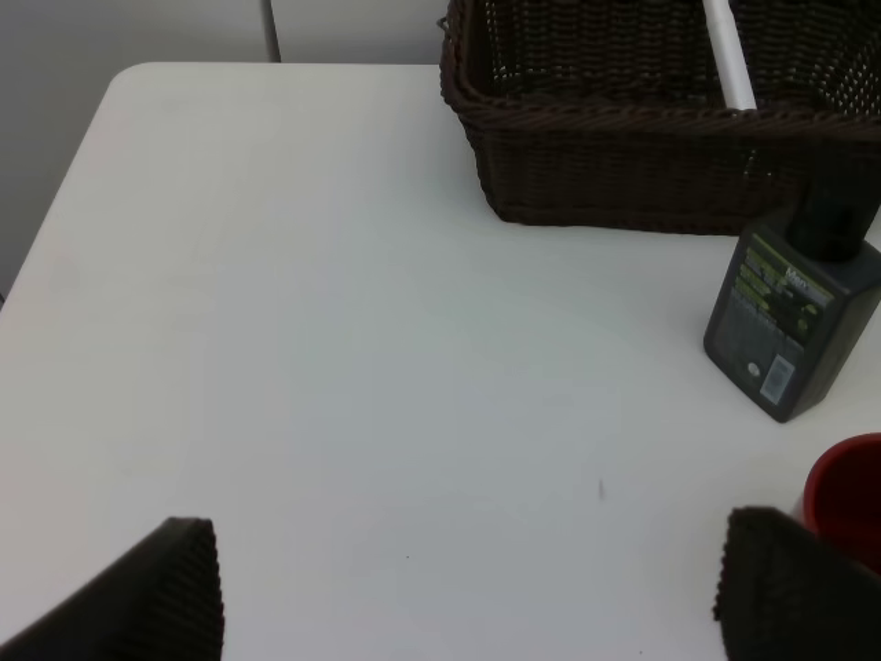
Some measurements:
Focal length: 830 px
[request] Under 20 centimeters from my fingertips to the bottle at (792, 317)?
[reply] No
